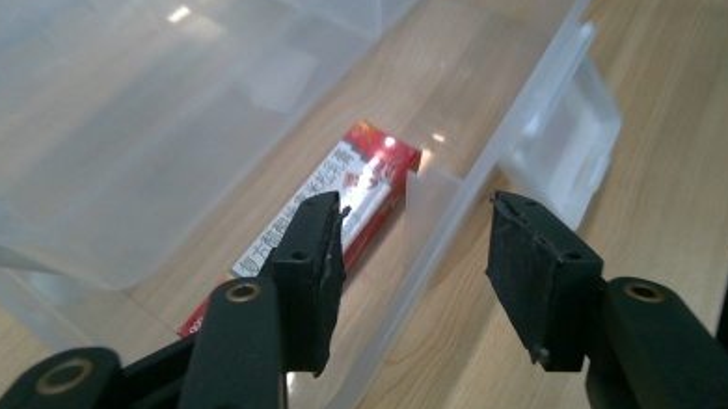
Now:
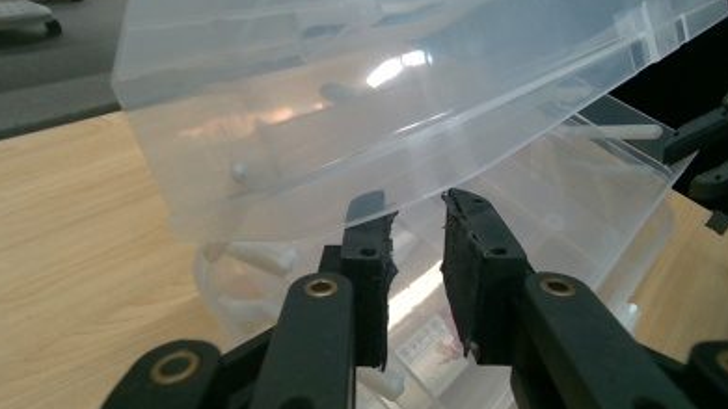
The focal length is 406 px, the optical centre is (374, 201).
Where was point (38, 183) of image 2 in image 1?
out of view
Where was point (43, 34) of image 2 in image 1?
out of view
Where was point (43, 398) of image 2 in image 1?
out of view
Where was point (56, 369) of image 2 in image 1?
out of view
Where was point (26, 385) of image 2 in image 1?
out of view
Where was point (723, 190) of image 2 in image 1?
moved
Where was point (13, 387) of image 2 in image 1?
out of view
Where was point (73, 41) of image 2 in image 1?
out of view
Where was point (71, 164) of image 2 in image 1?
out of view
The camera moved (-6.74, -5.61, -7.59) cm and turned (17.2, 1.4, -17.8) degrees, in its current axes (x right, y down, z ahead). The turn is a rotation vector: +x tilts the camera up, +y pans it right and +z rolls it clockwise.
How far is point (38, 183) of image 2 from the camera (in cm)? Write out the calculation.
In image 1: out of view, so can't triangulate
Depth by eye ≈ 35.1 cm
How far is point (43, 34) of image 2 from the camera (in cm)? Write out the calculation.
In image 1: out of view, so can't triangulate
Depth by eye ≈ 152.7 cm
